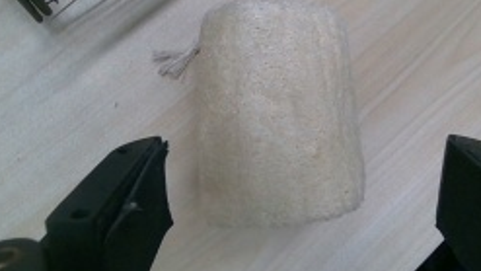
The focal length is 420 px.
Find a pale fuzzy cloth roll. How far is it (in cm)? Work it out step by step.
Location: (281, 154)
Edges: (270, 2), (284, 222)
Size in pixels = sqrt((284 - 270)^2 + (222 - 2)^2) = 220 px
Actual size ≈ 7.4 cm
Depth = focal length * actual size / size in pixels = 420 * 7.4 / 220 = 14.1 cm
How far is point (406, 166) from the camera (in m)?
0.22
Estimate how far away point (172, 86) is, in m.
0.19
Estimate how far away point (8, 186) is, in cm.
17.3
